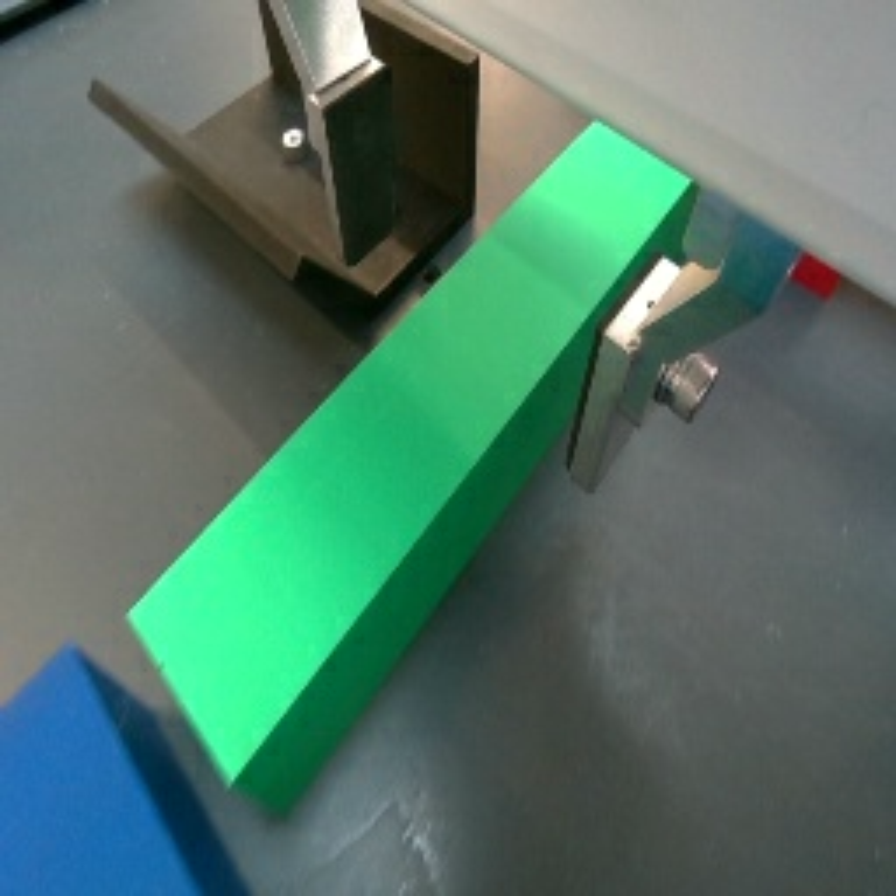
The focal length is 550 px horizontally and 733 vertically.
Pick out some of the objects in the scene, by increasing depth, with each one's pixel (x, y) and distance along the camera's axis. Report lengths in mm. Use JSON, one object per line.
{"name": "blue block", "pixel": [96, 799], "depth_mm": 96}
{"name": "green rectangular block", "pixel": [278, 624], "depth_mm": 111}
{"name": "red block", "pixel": [810, 271], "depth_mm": 197}
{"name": "dark metal channel bracket", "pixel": [236, 166], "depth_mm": 228}

